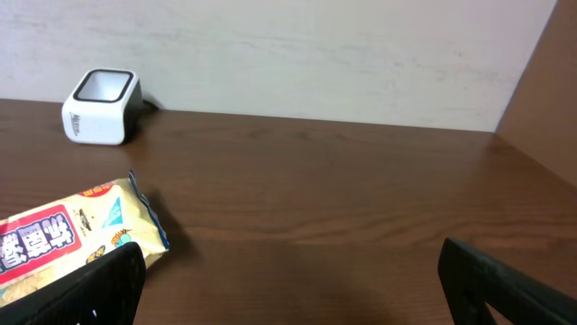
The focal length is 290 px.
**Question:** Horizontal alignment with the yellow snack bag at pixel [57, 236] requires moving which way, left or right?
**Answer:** Confirmed: left.

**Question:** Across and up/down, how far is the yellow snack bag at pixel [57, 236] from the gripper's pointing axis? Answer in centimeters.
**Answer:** Go 18.1 cm left and 7.8 cm down.

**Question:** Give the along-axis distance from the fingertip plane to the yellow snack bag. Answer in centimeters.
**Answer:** Estimated 11.1 cm.

